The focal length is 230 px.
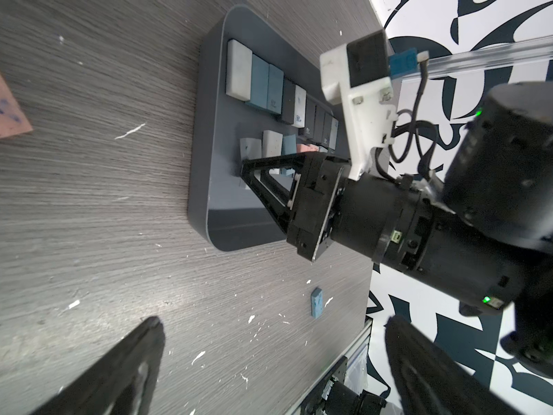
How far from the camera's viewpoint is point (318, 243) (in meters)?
0.151

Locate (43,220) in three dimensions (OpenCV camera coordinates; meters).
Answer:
(-0.140, 0.007, 0.135)

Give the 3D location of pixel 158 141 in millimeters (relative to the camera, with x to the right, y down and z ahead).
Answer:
(-94, -49, 179)

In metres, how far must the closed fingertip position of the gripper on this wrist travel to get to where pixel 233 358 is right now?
0.232

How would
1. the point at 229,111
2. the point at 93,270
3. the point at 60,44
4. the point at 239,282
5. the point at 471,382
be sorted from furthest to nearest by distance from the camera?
the point at 239,282 → the point at 229,111 → the point at 93,270 → the point at 60,44 → the point at 471,382

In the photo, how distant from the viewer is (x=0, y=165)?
0.389 ft

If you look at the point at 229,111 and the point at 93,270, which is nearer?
the point at 93,270

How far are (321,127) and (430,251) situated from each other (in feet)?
0.823

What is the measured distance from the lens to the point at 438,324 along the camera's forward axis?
0.674 m

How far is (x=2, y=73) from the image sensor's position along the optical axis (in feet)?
0.372

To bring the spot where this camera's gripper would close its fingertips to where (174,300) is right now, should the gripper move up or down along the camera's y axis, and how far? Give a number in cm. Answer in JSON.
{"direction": "down", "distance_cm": 3.2}

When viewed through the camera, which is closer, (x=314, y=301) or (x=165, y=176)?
(x=165, y=176)

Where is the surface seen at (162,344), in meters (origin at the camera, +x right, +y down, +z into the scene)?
(-0.048, 0.054, 0.098)

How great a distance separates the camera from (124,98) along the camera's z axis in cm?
15.6

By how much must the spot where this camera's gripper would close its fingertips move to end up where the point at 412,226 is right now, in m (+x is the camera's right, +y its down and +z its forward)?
(0.081, -0.037, 0.040)

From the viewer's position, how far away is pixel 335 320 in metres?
0.538

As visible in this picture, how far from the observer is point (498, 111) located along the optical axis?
0.295 feet

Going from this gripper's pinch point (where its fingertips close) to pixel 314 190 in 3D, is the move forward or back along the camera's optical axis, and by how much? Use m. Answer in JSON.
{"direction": "forward", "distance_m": 0.051}

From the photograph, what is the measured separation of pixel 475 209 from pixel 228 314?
246mm

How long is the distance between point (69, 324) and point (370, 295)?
807 mm

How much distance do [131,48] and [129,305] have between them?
17.9cm

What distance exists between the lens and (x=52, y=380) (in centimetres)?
15.1

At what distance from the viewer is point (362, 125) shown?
16.1 centimetres

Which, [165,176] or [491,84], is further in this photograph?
[491,84]

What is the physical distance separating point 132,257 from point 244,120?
0.159 metres

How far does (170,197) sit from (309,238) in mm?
123

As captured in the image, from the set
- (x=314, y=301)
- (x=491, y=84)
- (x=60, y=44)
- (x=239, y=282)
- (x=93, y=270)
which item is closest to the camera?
(x=60, y=44)
